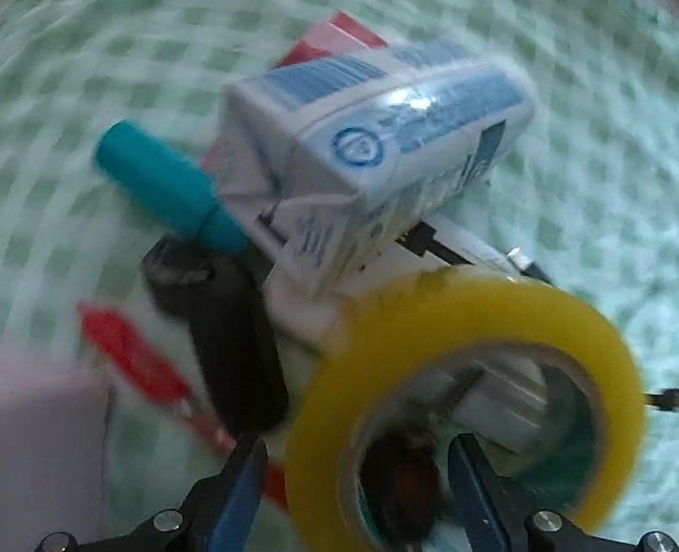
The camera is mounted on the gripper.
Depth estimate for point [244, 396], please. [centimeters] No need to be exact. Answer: 12 cm
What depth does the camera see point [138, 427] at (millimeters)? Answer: 127 mm
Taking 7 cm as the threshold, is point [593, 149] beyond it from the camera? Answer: Yes
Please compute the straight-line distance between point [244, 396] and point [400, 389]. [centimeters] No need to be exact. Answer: 6 cm
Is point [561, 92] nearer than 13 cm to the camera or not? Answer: No
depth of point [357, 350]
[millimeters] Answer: 94 mm
